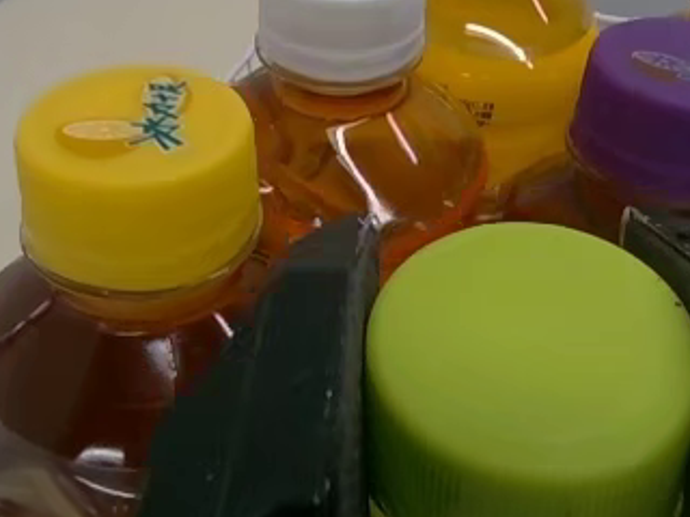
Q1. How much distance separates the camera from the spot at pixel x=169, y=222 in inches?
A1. About 4.2 inches.

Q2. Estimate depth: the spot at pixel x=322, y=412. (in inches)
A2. About 2.5 inches.

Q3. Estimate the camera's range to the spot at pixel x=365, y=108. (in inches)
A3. About 6.5 inches.

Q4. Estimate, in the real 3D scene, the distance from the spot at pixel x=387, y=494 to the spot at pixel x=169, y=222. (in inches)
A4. About 1.8 inches.

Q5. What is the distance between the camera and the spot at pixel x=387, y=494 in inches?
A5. About 3.1 inches.

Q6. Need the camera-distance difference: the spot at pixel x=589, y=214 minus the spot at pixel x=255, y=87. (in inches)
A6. About -1.0 inches.

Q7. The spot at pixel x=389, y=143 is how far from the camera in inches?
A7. About 6.6 inches.

